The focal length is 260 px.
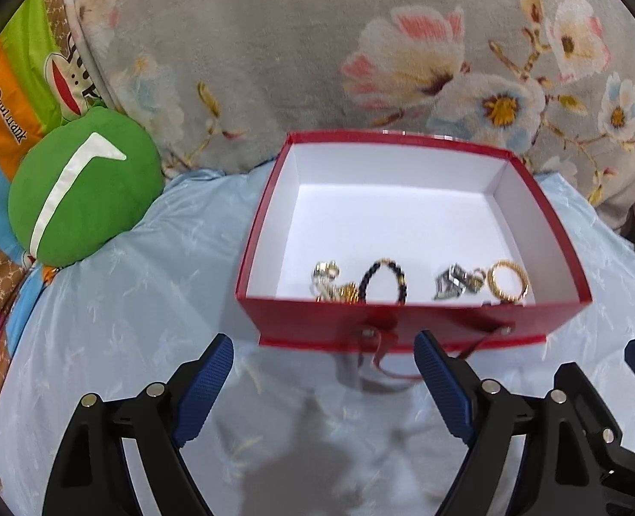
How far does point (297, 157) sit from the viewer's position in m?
0.349

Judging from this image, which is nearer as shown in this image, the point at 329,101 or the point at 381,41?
the point at 381,41

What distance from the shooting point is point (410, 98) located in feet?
1.085

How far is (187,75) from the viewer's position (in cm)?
30.9

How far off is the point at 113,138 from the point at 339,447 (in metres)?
0.589

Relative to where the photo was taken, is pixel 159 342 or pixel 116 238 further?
pixel 116 238

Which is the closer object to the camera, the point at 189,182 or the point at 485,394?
the point at 485,394

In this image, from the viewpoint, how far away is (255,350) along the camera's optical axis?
0.786 ft

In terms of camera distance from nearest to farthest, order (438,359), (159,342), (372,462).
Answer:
(438,359) < (372,462) < (159,342)

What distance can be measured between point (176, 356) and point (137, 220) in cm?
33.1

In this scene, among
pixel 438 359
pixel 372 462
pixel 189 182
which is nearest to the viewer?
pixel 438 359

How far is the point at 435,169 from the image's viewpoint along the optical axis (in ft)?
1.106

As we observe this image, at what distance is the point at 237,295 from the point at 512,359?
276mm

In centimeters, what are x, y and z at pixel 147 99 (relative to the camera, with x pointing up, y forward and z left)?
(29.1, 34.4, 31.3)

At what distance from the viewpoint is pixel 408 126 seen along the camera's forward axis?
37.6 cm

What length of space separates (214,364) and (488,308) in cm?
17.7

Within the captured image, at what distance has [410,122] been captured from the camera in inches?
14.53

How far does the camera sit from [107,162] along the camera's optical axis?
35.2cm

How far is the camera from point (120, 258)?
1.125ft

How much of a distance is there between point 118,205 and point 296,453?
48.9 cm

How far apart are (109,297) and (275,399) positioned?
0.281 meters

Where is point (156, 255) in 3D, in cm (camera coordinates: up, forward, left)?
(0.5, 33.8, 23.6)

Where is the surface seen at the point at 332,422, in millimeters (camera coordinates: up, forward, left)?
(-136, 189, -12)
